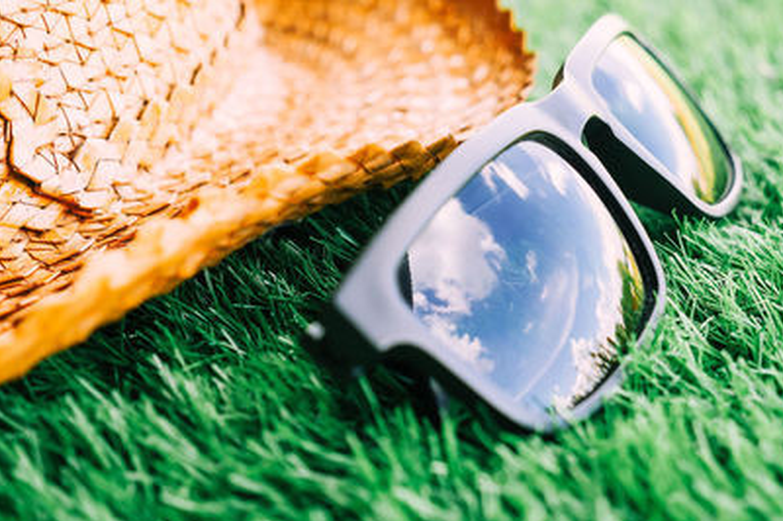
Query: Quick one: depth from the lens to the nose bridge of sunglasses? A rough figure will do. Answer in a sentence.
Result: Relative to the camera, the nose bridge of sunglasses sits at a depth of 277 mm.
